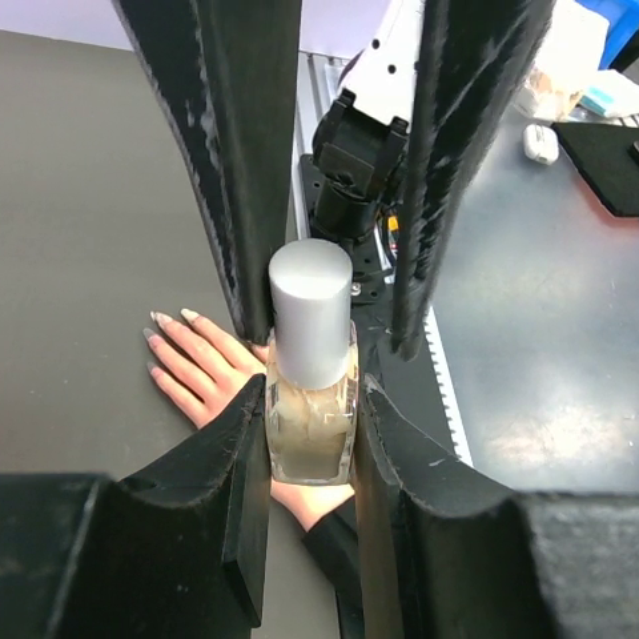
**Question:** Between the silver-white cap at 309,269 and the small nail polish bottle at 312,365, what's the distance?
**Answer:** 22 mm

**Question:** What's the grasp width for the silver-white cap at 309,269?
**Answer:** 14 mm

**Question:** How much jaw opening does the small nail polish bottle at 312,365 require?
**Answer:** 20 mm

